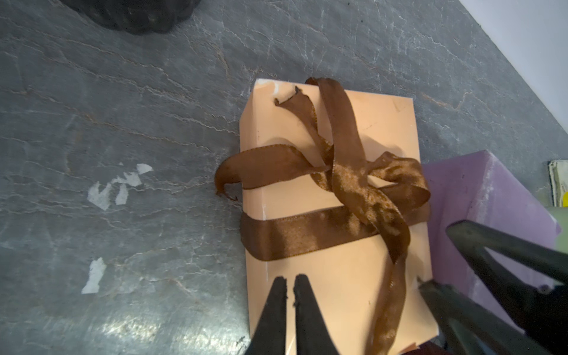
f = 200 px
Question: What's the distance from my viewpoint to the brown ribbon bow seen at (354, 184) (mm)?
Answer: 108 millimeters.

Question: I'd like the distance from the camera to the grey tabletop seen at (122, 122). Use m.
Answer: 0.137 meters.

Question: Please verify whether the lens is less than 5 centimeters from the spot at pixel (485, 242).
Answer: Nope.

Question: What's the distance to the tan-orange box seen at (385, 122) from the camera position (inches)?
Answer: 5.6 inches.

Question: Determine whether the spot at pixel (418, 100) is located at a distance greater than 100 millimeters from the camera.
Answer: Yep.

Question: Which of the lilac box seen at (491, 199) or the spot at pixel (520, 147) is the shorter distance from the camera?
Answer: The lilac box seen at (491, 199).

